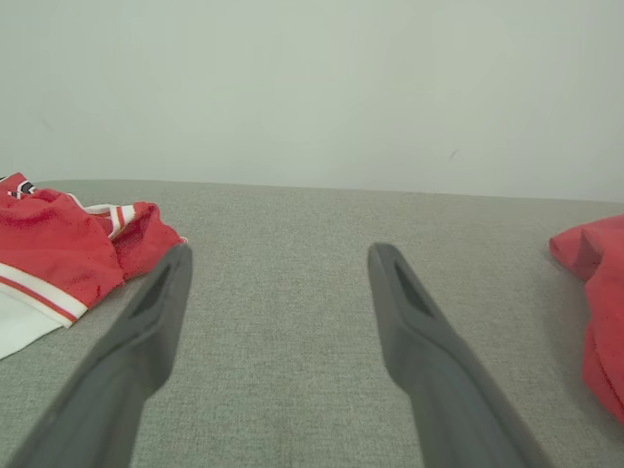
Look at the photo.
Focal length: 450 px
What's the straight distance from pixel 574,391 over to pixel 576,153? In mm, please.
531 mm

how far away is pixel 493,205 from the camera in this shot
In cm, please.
49 cm

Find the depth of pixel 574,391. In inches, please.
10 in

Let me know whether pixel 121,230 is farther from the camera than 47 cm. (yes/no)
no

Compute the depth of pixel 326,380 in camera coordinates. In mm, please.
250 mm

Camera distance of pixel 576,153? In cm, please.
69 cm

